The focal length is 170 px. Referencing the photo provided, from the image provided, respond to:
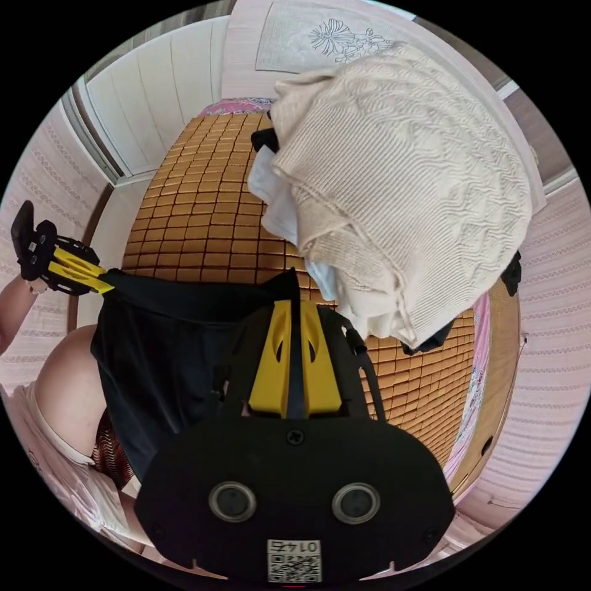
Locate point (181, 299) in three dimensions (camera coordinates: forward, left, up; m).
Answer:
(0.186, 0.142, 0.003)

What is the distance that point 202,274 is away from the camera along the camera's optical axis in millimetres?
198

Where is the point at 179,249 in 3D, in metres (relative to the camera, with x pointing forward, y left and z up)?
(0.195, 0.158, 0.070)

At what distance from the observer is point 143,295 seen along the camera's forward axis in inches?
6.87

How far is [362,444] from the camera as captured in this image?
0.040m

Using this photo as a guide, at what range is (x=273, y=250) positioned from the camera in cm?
21.8

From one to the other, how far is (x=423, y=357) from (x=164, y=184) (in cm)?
55.0

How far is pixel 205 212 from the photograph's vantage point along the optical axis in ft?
0.681

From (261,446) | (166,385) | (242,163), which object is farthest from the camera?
(242,163)

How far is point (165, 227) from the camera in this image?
7.65 inches

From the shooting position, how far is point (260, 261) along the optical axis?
0.701 feet

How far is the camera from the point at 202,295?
0.629ft

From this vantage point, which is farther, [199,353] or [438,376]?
[438,376]

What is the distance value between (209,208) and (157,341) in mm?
195

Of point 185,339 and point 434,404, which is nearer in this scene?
point 185,339

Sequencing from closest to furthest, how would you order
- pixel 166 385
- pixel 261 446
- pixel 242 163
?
pixel 261 446 → pixel 166 385 → pixel 242 163

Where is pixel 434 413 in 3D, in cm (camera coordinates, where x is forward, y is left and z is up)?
(25.4, -30.1, -24.3)

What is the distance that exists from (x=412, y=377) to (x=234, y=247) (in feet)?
1.151

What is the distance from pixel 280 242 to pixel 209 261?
3.80 inches

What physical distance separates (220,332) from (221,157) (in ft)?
0.963

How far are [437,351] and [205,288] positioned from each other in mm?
414

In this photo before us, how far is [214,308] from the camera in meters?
0.193

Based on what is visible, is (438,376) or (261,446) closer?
(261,446)
